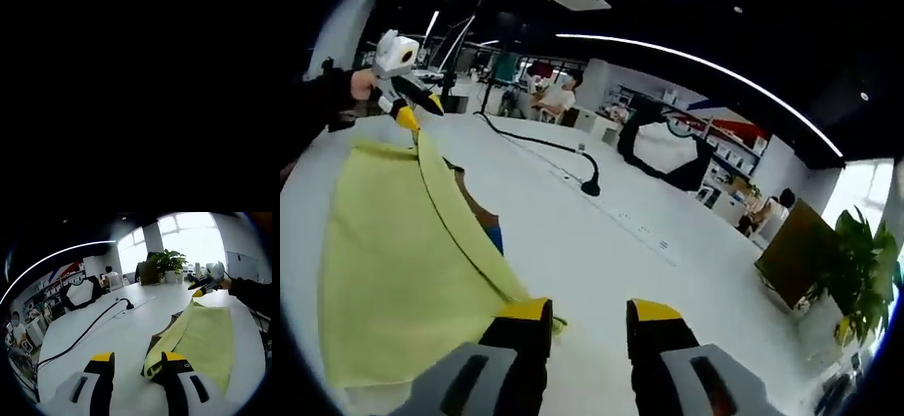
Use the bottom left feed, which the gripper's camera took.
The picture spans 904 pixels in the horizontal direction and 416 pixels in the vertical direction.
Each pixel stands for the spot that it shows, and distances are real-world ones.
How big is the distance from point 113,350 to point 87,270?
5164 mm

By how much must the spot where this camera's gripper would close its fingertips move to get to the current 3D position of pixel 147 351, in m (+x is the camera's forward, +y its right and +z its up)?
(0.060, 0.021, -0.035)

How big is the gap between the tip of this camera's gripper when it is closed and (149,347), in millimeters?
78

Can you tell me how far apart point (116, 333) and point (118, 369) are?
0.428 ft

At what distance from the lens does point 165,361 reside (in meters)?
0.087

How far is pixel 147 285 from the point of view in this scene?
2.863 feet

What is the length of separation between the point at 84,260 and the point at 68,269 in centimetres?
103.9

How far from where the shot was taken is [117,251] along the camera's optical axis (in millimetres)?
3562

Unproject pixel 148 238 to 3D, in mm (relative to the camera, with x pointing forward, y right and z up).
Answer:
(2195, 296, 2490)

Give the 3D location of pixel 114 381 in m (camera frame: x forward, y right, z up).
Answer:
(0.131, -0.048, -0.133)

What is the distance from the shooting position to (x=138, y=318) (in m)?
0.329

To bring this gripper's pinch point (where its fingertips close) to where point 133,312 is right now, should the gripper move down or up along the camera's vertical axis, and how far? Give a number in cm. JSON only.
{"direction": "up", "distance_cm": 5.0}

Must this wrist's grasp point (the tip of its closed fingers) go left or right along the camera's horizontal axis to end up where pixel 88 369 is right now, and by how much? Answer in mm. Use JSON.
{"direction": "left", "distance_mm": 46}

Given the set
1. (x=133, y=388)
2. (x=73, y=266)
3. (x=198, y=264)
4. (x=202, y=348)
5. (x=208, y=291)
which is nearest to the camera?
(x=133, y=388)

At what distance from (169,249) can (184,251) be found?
1.551ft

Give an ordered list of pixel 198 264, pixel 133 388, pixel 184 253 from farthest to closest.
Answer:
pixel 184 253
pixel 198 264
pixel 133 388

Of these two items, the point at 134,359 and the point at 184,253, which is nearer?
the point at 134,359

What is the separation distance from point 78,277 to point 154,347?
16.675 feet

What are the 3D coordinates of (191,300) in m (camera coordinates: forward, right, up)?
(0.339, 0.227, 0.053)

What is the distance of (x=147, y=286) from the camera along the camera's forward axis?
83.7 centimetres

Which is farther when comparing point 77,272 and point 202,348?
point 77,272

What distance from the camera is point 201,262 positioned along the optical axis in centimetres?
160.9

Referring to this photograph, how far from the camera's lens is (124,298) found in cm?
39.6

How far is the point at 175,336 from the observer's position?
20.0 cm

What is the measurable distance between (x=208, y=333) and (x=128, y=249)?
4.054m

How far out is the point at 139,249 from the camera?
276.1cm

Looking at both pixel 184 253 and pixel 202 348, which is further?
pixel 184 253
